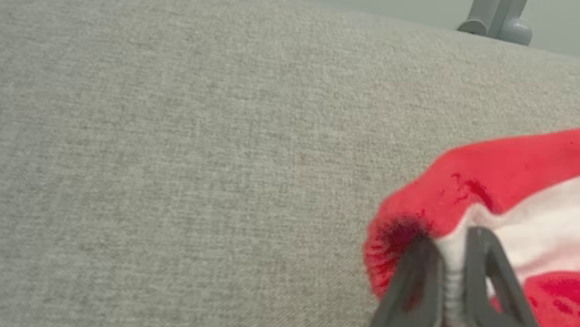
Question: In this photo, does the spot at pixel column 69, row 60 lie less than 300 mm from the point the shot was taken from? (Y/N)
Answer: Y

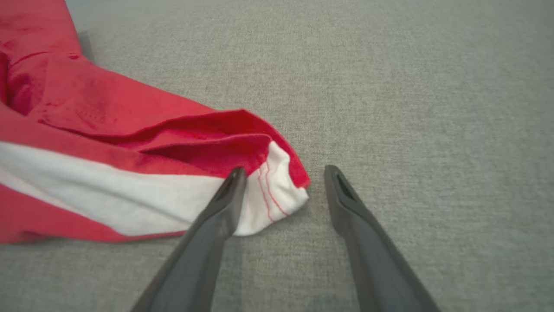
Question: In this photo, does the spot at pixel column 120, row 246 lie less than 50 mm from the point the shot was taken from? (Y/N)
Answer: N

